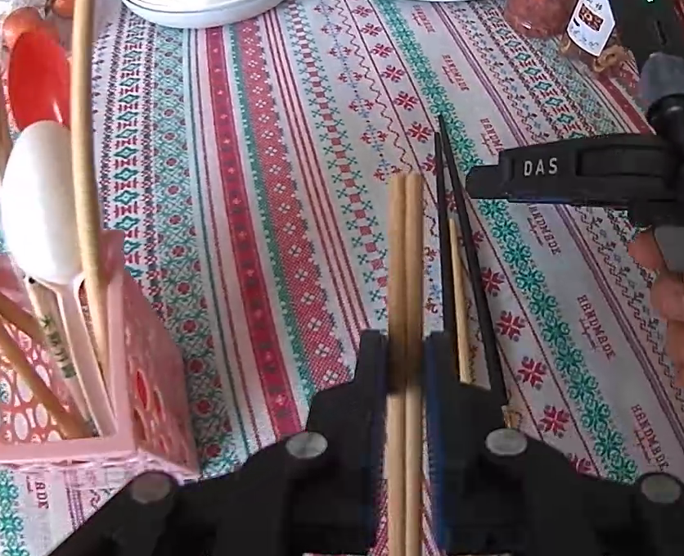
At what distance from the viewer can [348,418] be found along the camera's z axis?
9.1 centimetres

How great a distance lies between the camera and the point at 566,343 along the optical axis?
251 mm

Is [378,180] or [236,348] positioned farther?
[378,180]

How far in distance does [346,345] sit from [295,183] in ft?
0.342

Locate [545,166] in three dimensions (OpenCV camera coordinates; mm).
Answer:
(73, -39, 168)

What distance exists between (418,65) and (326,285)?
0.193 meters

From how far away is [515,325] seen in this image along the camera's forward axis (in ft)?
0.839

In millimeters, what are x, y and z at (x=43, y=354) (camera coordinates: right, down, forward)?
(-139, 39, 203)

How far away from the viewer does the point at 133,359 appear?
163mm

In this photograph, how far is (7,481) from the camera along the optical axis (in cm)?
20.3

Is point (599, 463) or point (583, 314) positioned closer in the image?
point (599, 463)

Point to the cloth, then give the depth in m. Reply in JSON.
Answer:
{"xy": [263, 165], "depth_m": 0.299}

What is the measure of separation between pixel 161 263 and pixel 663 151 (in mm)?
242

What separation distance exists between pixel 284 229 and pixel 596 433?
201 millimetres

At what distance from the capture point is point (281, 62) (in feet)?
1.130

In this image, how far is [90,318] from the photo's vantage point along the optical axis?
0.157m

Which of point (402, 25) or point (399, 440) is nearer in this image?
point (399, 440)

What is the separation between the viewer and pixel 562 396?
237 millimetres
